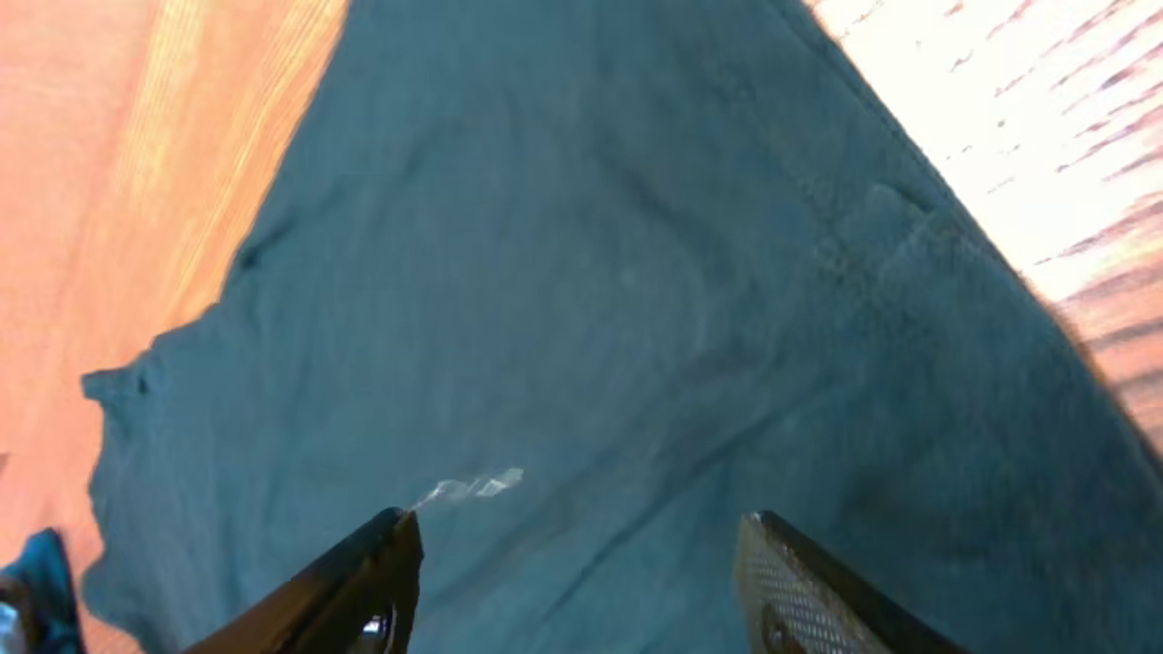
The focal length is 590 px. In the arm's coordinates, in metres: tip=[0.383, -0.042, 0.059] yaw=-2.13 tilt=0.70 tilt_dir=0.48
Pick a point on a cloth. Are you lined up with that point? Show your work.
Cloth: at (620, 273)
Where the gripper would land if lowered vertically: (740, 439)
Error right in the image: about -0.038 m
Error up in the image: about 0.042 m
Image right, in the arm's axes = (cos(yaw), sin(yaw)) = (cos(-2.13), sin(-2.13)) = (-0.531, -0.848)
Image up, in the arm's axes = (-sin(yaw), cos(yaw)) = (0.848, -0.531)
Move = error right * image right + error up * image up = -0.038 * (-0.531, -0.848) + 0.042 * (0.848, -0.531) = (0.056, 0.010) m
Goal = tip + move = (0.383, -0.042) + (0.056, 0.010) = (0.439, -0.032) m
Length of the move = sqrt(0.056^2 + 0.010^2) = 0.057 m
Lined up (within 0.02 m)? 0.057 >= 0.02, so no
